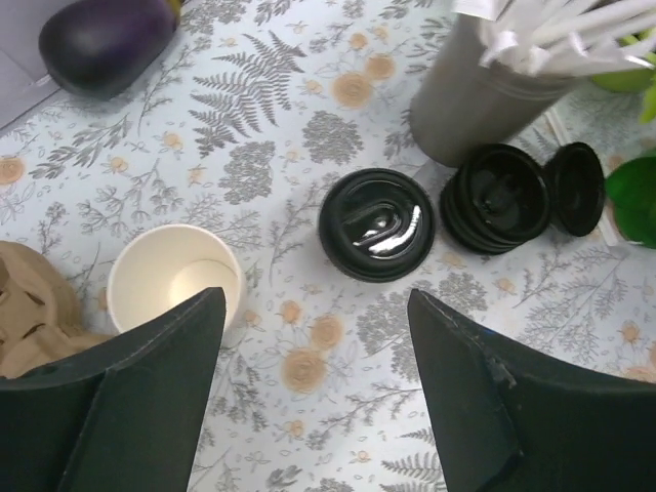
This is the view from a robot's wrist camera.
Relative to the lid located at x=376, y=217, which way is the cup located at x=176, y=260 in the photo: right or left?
left
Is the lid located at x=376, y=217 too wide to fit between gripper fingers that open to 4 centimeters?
yes
